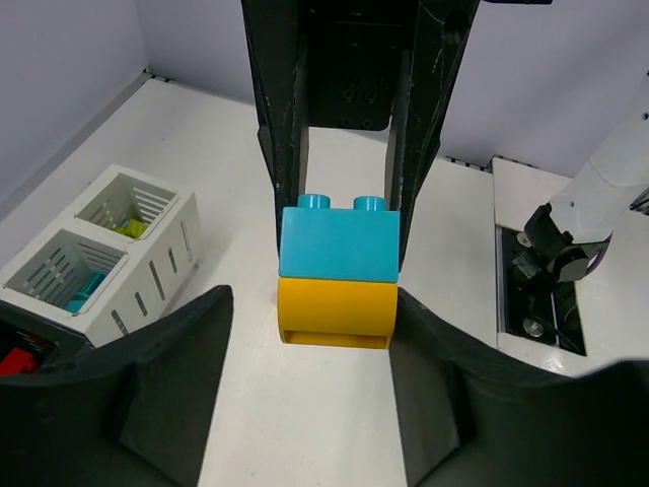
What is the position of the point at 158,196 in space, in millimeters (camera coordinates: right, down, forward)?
(-186, -61, 454)

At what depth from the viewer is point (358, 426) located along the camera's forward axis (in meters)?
0.446

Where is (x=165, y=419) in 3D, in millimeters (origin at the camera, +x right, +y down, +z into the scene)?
(-35, 39, 89)

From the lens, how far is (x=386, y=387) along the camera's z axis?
47.9cm

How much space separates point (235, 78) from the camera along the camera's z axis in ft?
2.612

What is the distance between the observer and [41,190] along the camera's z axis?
577 mm

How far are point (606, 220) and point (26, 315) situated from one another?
1.944ft

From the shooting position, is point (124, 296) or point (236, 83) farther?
point (236, 83)

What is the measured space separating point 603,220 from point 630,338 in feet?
0.814

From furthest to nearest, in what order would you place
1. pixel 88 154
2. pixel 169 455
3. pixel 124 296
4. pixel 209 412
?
pixel 88 154, pixel 124 296, pixel 209 412, pixel 169 455

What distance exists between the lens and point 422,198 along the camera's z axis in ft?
2.252

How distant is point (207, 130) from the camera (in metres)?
0.708

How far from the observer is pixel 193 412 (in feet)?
0.354

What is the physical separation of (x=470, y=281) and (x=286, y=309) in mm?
542

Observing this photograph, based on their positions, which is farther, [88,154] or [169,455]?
[88,154]

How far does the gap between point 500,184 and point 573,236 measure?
29.1cm

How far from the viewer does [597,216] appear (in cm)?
44.0

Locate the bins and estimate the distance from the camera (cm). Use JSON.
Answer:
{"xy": [152, 266], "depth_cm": 41.2}
